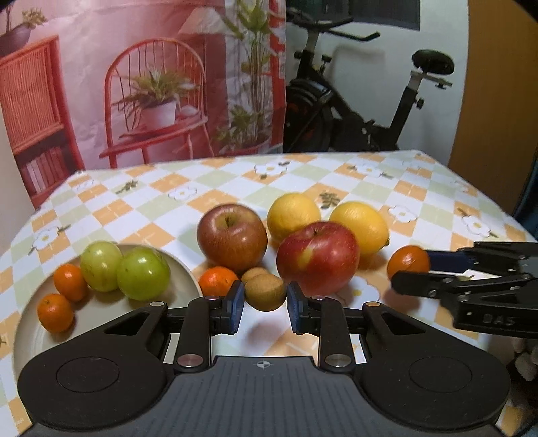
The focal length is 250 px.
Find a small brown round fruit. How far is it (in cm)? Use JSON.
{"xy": [265, 291], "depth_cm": 14.7}
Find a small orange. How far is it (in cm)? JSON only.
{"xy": [218, 280], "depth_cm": 19.2}
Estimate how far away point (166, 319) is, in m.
0.09
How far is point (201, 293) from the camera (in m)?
0.18
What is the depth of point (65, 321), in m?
0.16
